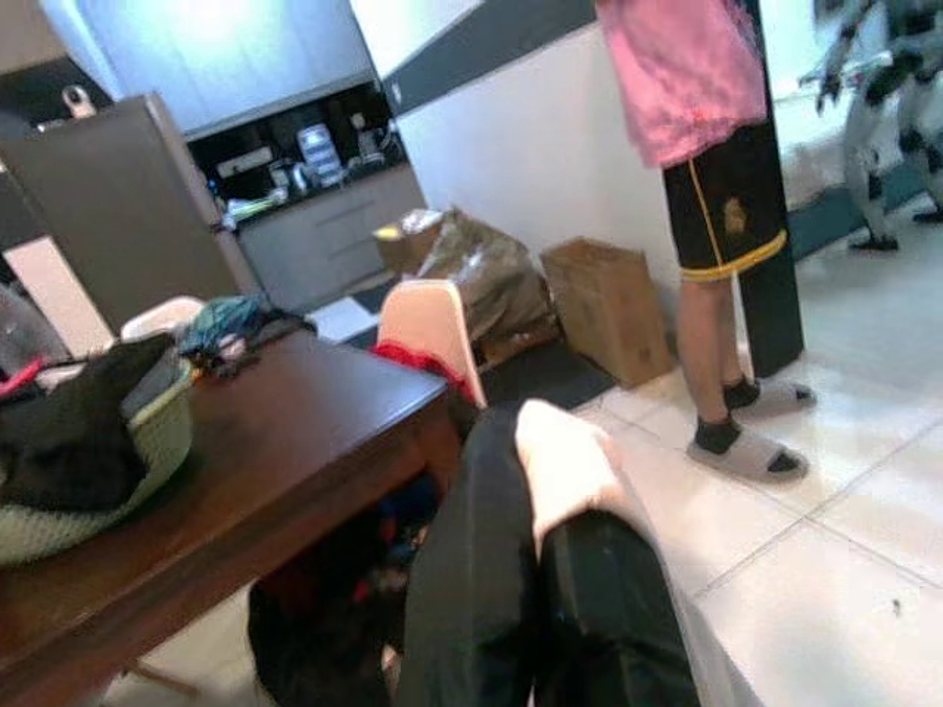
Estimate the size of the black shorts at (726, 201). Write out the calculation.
True span ≈ 24.6 cm
Opposite edges: (717, 144), (738, 271)
Span in the image = √((738 - 717)² + (271 - 144)²) = 129 px
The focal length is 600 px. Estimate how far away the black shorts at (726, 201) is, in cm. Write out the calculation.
Distance = focal length · true span / span in the image = 600 · 24.6 / 129 = 114.4 cm
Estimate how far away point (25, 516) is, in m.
0.550
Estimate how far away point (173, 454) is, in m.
0.661
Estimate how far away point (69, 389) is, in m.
0.581
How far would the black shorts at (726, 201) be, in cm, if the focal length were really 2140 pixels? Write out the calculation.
Distance = focal length · true span / span in the image = 2140 · 24.6 / 129 = 408.1 cm
